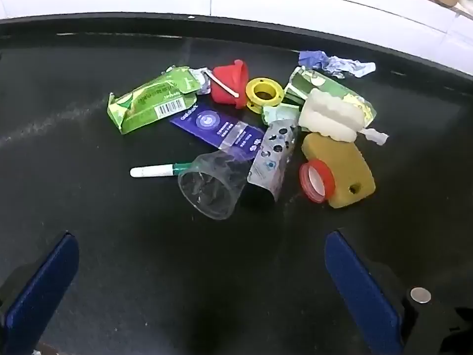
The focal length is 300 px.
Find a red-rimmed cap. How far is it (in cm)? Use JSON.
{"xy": [317, 179], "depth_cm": 33.9}
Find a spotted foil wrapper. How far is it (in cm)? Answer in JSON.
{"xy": [272, 157], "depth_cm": 34.8}
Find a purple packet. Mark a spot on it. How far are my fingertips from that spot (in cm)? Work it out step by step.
Where the fingertips would meet: pixel (198, 226), depth ≈ 13.1 cm
Purple packet: pixel (222, 130), depth ≈ 39.2 cm
Forward = object depth − fingertip depth = 39.2 − 13.1 = 26.1 cm
Right of the fingertips ≈ 3.1 cm
Down from the fingertips ≈ -5.7 cm
Straight-line distance = √(forward² + right² + down²) = √(26.1² + 3.1² + (-5.7)²) = 26.9 cm
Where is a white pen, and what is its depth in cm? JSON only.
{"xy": [156, 170], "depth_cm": 36.8}
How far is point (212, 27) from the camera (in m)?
0.495
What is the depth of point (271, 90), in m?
0.436
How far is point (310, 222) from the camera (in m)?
0.340
